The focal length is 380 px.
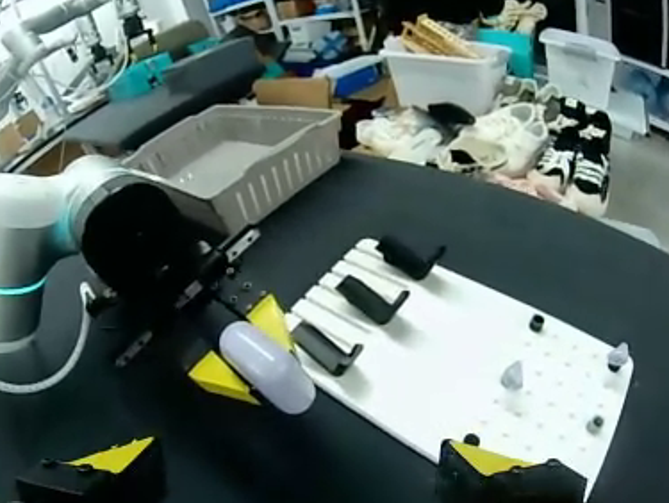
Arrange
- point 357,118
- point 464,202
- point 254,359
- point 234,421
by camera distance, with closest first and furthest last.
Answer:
point 254,359
point 234,421
point 464,202
point 357,118

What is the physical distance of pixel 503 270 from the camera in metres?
0.348

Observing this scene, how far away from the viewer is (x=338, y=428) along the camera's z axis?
0.260 meters

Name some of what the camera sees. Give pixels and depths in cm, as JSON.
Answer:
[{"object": "case", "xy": [263, 368], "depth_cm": 16.2}]

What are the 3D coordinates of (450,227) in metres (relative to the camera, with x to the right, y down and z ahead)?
(0.130, -0.029, 0.410)

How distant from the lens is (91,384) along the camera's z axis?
331 millimetres

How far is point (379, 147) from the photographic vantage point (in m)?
1.065

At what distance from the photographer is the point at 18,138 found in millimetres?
2137

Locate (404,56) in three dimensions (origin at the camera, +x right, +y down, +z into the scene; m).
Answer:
(0.243, -0.667, 1.142)

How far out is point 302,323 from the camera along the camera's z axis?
11.78 inches

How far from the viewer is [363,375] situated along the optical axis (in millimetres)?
283

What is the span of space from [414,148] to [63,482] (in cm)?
101.7

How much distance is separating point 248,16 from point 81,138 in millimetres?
3416

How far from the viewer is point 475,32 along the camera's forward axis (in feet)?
4.250

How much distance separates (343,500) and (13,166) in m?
3.060

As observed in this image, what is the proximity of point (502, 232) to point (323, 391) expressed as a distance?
258 millimetres

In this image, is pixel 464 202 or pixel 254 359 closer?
pixel 254 359

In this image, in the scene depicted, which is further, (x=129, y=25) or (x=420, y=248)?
(x=129, y=25)
